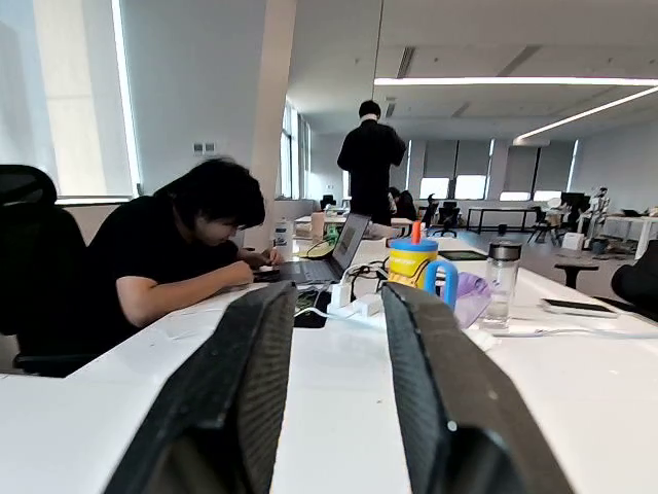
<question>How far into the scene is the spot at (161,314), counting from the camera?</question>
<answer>roughly 74.4 centimetres</answer>
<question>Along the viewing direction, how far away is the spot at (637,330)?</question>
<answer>roughly 67.5 centimetres</answer>
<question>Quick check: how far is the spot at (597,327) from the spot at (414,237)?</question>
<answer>roughly 50.5 centimetres</answer>
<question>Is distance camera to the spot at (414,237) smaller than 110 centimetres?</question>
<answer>yes</answer>
